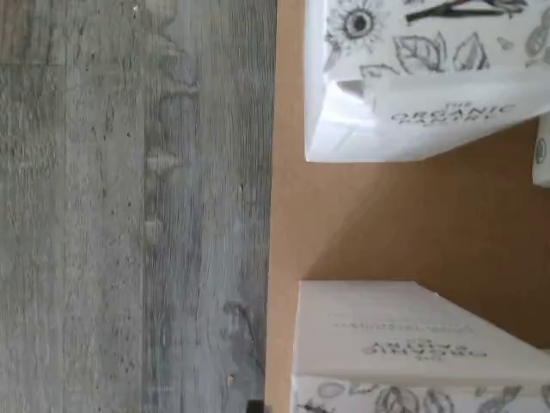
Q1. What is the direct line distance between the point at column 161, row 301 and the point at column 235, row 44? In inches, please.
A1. I get 7.4 in.

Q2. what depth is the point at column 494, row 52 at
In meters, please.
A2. Roughly 0.106 m.

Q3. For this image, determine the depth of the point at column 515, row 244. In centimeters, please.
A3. 28.9 cm.

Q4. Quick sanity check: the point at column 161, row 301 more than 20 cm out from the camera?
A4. Yes.

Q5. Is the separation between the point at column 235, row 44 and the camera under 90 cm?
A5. Yes.

